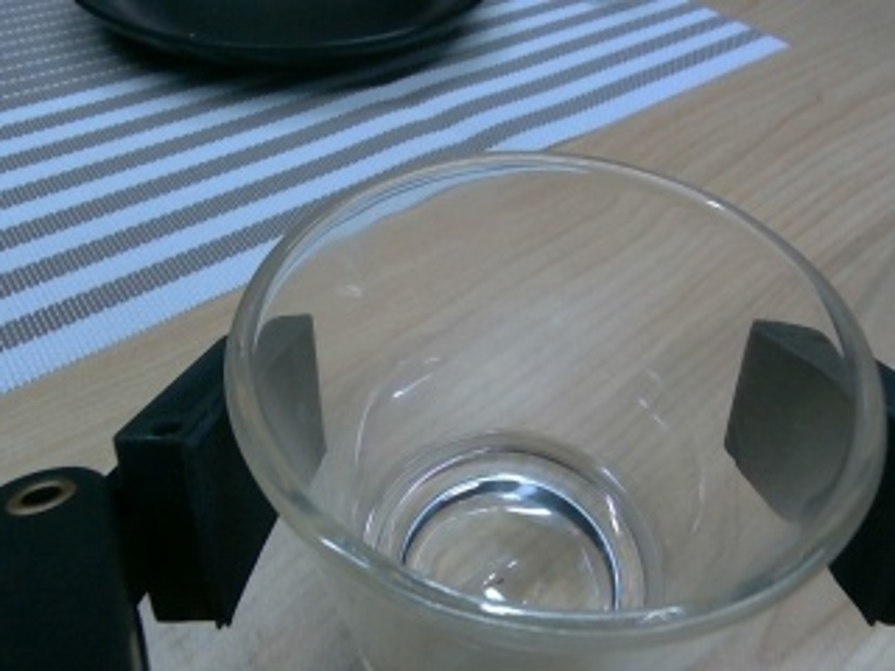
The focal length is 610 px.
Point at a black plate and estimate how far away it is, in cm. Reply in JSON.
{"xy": [250, 46], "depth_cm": 24.7}
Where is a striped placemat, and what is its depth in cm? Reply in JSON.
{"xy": [121, 174], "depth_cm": 22.9}
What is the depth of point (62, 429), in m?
0.158
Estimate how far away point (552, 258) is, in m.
0.117
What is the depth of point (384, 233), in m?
0.099
